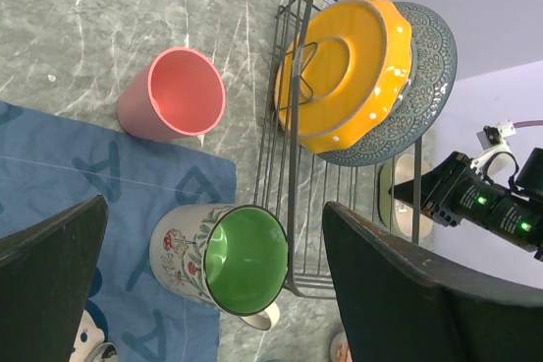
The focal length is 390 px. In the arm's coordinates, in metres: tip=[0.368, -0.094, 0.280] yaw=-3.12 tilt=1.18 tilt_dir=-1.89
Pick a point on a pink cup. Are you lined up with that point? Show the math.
Pink cup: pixel (174, 99)
Where the gripper would land, going straight down: (46, 219)
Error right in the picture ≈ 0.105 m
Error up in the picture ≈ 0.127 m
Picture right, in the arm's axes = (cos(yaw), sin(yaw)) = (cos(-3.12), sin(-3.12)) = (-1.000, -0.022)
Picture up, in the arm's axes = (-sin(yaw), cos(yaw)) = (0.022, -1.000)
Move = error right × picture right + error up × picture up = 0.105 × (-1.000, -0.022) + 0.127 × (0.022, -1.000) = (-0.102, -0.129) m
Target = tip + move = (0.368, -0.094) + (-0.102, -0.129) = (0.266, -0.223) m
Length of the move = √((-0.102)² + (-0.129)²) = 0.164 m
Lined up (within 0.02 m)? 0.164 ≥ 0.02, so no
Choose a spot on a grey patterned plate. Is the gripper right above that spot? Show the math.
Grey patterned plate: pixel (424, 99)
Where the gripper would land, going straight down: (46, 219)
Error right in the picture ≈ 0.314 m
Error up in the picture ≈ 0.130 m
Picture right, in the arm's axes = (cos(yaw), sin(yaw)) = (cos(-3.12), sin(-3.12)) = (-1.000, -0.022)
Picture up, in the arm's axes = (-sin(yaw), cos(yaw)) = (0.022, -1.000)
Move = error right × picture right + error up × picture up = 0.314 × (-1.000, -0.022) + 0.130 × (0.022, -1.000) = (-0.311, -0.137) m
Target = tip + move = (0.368, -0.094) + (-0.311, -0.137) = (0.057, -0.231) m
Length of the move = √((-0.311)² + (-0.137)²) = 0.340 m
Lined up (within 0.02 m)? 0.340 ≥ 0.02, so no
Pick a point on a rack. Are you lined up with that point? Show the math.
Rack: pixel (306, 174)
Where the gripper would land, going straight down: (46, 219)
Error right in the picture ≈ 0.357 m
Error up in the picture ≈ 0.076 m
Picture right, in the arm's axes = (cos(yaw), sin(yaw)) = (cos(-3.12), sin(-3.12)) = (-1.000, -0.022)
Picture up, in the arm's axes = (-sin(yaw), cos(yaw)) = (0.022, -1.000)
Move = error right × picture right + error up × picture up = 0.357 × (-1.000, -0.022) + 0.076 × (0.022, -1.000) = (-0.355, -0.084) m
Target = tip + move = (0.368, -0.094) + (-0.355, -0.084) = (0.013, -0.178) m
Length of the move = √((-0.355)² + (-0.084)²) = 0.365 m
Lined up (within 0.02 m)? 0.365 ≥ 0.02, so no
